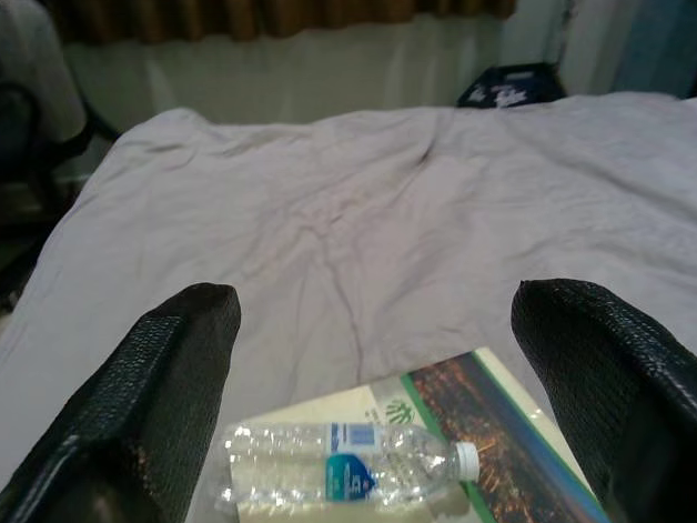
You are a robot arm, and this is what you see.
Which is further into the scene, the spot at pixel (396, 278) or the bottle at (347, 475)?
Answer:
spot at pixel (396, 278)
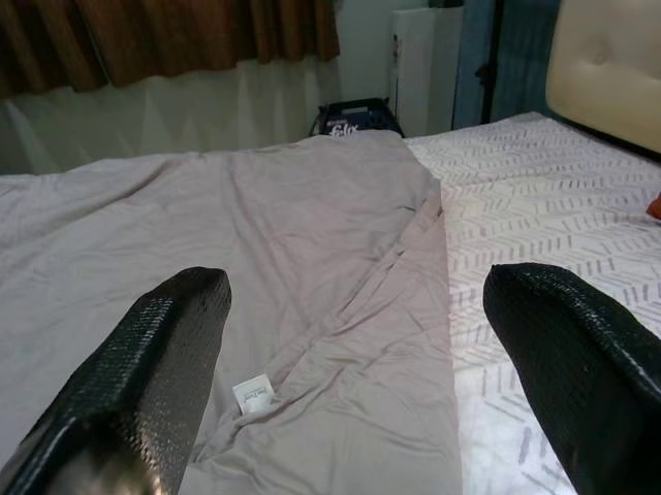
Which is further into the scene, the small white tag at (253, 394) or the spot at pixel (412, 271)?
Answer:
spot at pixel (412, 271)
